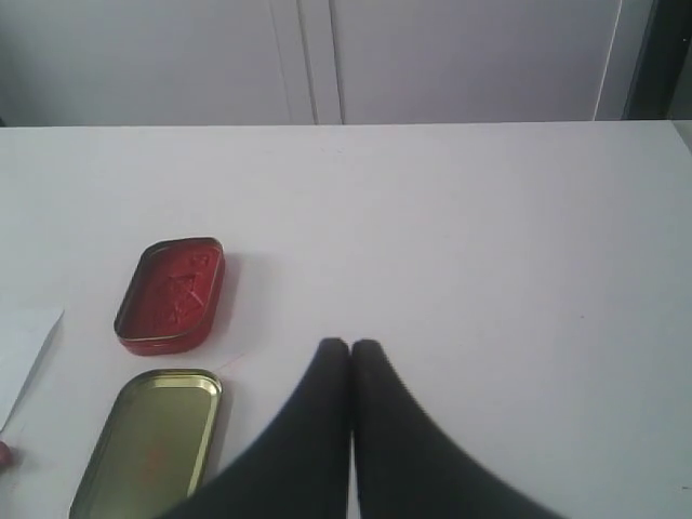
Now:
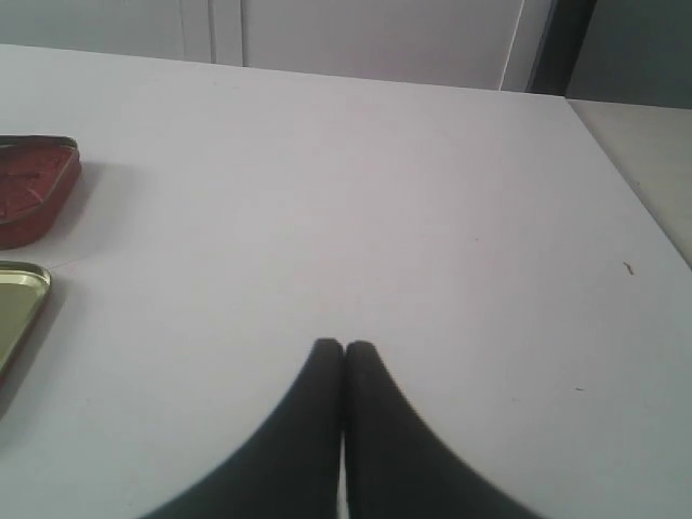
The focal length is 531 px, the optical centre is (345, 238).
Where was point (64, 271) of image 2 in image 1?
[228, 371]
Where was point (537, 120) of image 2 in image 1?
[634, 172]
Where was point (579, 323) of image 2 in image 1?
[673, 419]
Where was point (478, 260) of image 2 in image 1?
[576, 348]
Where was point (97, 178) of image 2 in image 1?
[240, 271]
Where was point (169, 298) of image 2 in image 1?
hidden
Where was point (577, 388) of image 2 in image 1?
[669, 489]
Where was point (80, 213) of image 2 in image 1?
[231, 311]
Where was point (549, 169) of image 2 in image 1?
[646, 234]
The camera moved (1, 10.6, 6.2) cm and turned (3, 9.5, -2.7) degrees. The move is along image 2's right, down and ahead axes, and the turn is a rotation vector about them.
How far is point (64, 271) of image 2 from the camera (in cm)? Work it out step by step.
Same point in image 1: (228, 371)
Lens distortion: small
Corrected for the turn = (228, 371) rotated by (-3, -9.5, 2.7) degrees = (121, 401)
Shift in y = 401 - 271 = 130 px
Pixels from centre = 401 - 238 = 163 px
Depth = (focal length × move down - pixels from centre × move ahead) / shift = (531 × 10.6 - 163 × 6.2) / 130 = (5628.6 - 1010.6) / 130 = 4618 / 130 = 35.5 cm
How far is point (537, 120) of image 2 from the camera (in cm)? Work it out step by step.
Same point in image 1: (634, 172)
Lens distortion: small
Corrected for the turn = (634, 172) rotated by (-3, -9.5, 2.7) degrees = (529, 214)
Shift in y = 214 - 120 = 94 px
Pixels from centre = 214 - 238 = -24 px
Depth = (focal length × move down - pixels from centre × move ahead) / shift = (531 × 10.6 - (-24) × 6.2) / 94 = (5628.6 - (-148.8)) / 94 = 5777.4 / 94 = 61.5 cm
